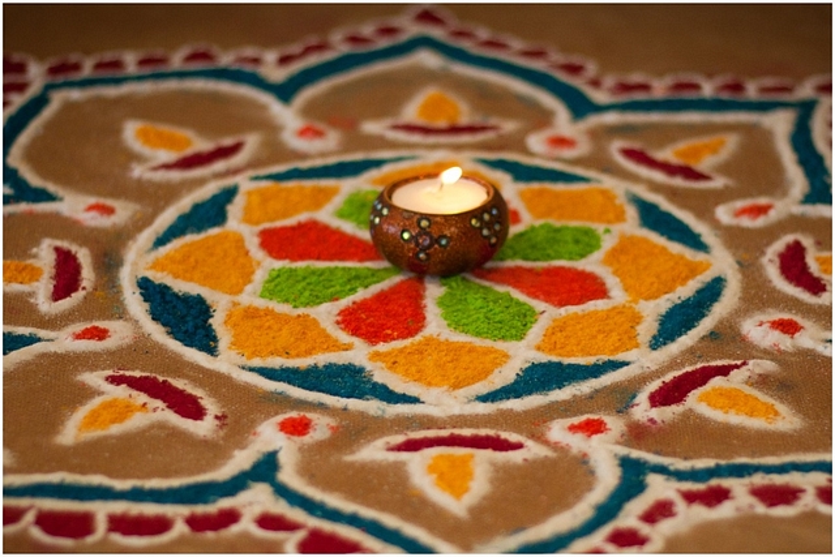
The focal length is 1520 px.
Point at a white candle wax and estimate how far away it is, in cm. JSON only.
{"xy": [440, 196], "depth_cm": 66.7}
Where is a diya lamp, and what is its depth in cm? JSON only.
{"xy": [439, 223], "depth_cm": 65.1}
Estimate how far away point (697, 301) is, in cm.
66.4
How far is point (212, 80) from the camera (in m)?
0.866
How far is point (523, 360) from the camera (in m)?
0.629
